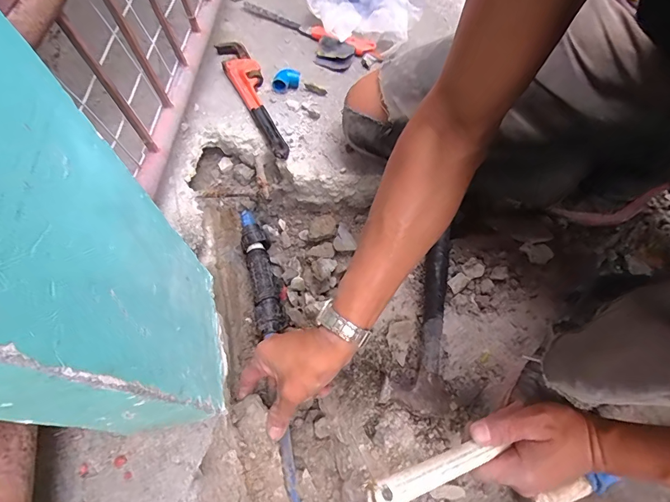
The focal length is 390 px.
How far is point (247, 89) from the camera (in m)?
0.630
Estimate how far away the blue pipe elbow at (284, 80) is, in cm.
67.8
